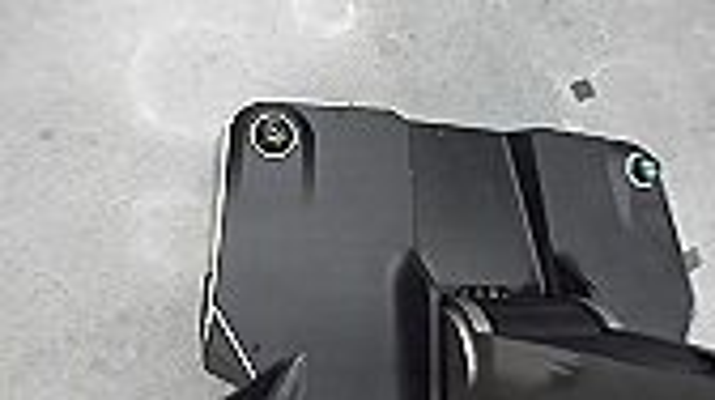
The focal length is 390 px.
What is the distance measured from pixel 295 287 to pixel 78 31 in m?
0.68

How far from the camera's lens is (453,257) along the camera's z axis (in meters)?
0.50

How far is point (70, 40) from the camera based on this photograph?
28.07 inches

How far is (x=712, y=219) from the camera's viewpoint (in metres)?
1.03

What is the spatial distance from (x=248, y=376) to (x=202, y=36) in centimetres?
65.4

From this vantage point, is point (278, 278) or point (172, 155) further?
point (172, 155)

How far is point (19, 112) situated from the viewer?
679mm

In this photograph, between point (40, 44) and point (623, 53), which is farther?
point (623, 53)

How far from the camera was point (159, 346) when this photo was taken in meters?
0.67

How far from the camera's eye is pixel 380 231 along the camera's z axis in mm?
458

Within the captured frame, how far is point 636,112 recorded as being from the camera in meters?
1.02

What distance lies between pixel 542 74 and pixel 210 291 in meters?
0.92

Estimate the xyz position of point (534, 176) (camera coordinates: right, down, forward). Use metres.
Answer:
(0.252, -0.034, 0.552)

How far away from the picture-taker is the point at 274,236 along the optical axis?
43.4 centimetres

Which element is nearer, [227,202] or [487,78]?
[227,202]

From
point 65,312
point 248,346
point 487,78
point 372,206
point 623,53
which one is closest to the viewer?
point 248,346

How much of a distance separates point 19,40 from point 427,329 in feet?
2.80

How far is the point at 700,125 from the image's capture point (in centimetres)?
106.7

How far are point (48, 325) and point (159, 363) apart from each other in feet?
0.61

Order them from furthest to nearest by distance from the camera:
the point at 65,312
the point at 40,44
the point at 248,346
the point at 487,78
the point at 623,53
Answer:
the point at 623,53 → the point at 487,78 → the point at 40,44 → the point at 65,312 → the point at 248,346

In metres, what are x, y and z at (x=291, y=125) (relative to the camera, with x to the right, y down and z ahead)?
(-0.078, -0.089, 0.460)

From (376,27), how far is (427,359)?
71.8cm

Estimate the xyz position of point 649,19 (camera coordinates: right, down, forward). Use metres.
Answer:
(0.813, -0.506, 1.076)
